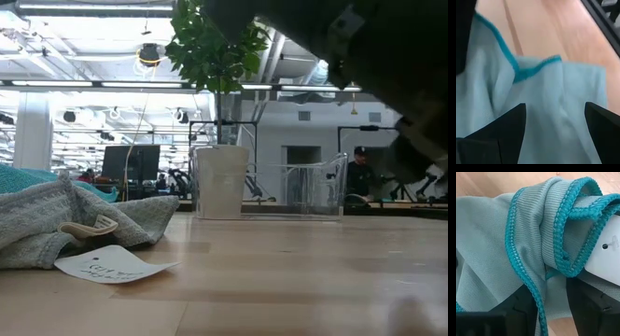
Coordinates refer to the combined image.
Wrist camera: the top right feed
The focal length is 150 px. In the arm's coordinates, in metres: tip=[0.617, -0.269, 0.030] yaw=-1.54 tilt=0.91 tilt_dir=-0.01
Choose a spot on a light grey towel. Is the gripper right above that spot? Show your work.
Light grey towel: pixel (544, 96)
Going straight down, the gripper lands at: (552, 116)
Gap right in the picture ≈ -0.006 m
Gap up in the picture ≈ 0.017 m
Picture right, in the arm's axes = (cos(yaw), sin(yaw)) = (cos(-1.54), sin(-1.54)) = (0.031, -1.000)
Picture up, in the arm's axes = (-sin(yaw), cos(yaw)) = (1.000, 0.031)
Move = gap right × picture right + gap up × picture up = -0.006 × (0.031, -1.000) + 0.017 × (1.000, 0.031) = (0.017, 0.007) m
Target = tip + move = (0.617, -0.269) + (0.017, 0.007) = (0.634, -0.262) m
Distance to move = √(0.017² + 0.007²) = 0.018 m
Lined up (within 0.02 m)? 0.018 < 0.02, so yes
